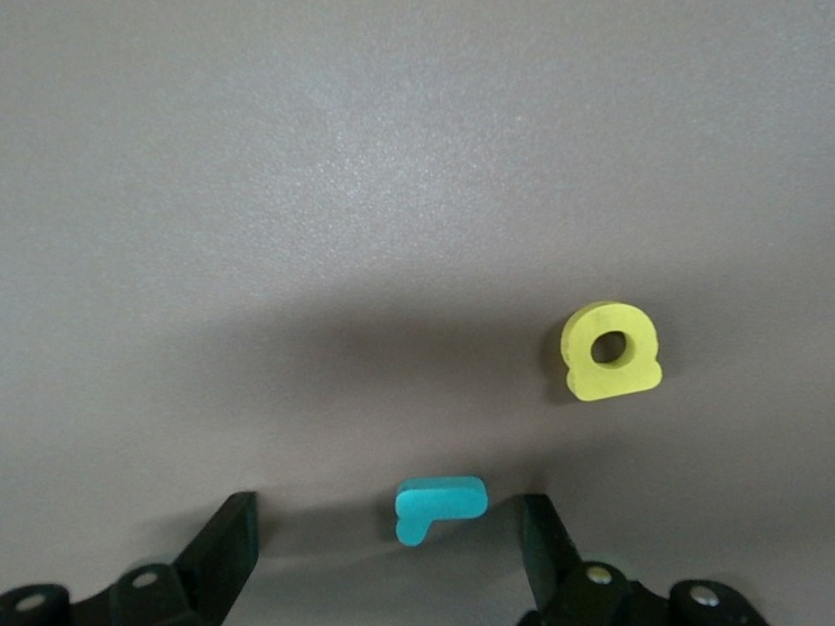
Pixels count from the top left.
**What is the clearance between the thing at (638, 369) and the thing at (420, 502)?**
3.5 cm

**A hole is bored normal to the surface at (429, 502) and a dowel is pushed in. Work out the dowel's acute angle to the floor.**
87°

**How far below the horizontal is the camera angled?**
84°

